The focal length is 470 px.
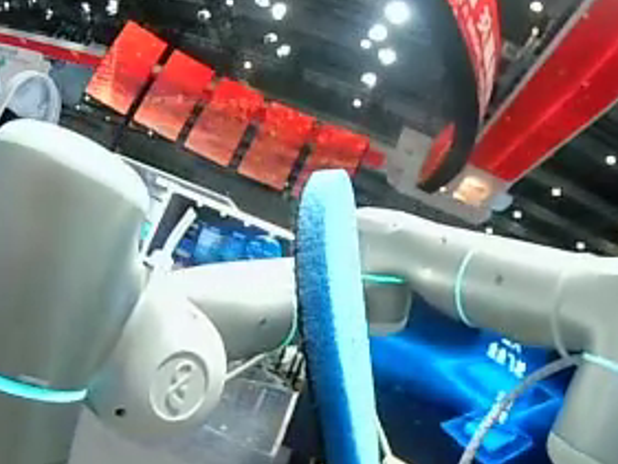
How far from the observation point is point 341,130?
7497 millimetres

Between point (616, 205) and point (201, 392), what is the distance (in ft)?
26.964

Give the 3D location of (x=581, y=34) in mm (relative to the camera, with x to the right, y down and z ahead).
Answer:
(2624, -2119, 3833)

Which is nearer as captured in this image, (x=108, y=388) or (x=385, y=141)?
(x=108, y=388)

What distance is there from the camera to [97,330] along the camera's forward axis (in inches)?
7.87

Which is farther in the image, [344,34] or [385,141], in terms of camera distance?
[385,141]

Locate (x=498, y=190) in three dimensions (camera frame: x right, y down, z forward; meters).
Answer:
(2.919, -0.706, 6.856)

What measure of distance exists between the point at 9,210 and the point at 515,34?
598.8cm

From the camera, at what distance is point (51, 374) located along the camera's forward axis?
0.174 meters

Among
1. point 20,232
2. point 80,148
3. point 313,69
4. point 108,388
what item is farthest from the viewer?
point 313,69

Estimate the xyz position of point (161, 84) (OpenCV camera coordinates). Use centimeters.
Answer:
(-254.0, -250.9, 737.2)

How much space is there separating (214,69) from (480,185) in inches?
188.95

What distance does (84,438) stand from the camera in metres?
0.791

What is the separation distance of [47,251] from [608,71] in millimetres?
5114

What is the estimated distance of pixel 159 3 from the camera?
21.508ft

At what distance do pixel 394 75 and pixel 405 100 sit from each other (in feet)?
1.718

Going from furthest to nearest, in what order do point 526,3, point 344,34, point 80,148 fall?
point 344,34, point 526,3, point 80,148

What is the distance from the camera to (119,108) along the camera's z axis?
23.602 feet

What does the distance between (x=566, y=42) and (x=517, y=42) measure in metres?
1.050

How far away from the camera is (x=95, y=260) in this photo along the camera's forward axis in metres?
0.188

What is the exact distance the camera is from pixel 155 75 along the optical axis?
7.369m

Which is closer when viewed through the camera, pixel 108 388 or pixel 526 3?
pixel 108 388

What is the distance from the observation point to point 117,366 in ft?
0.793
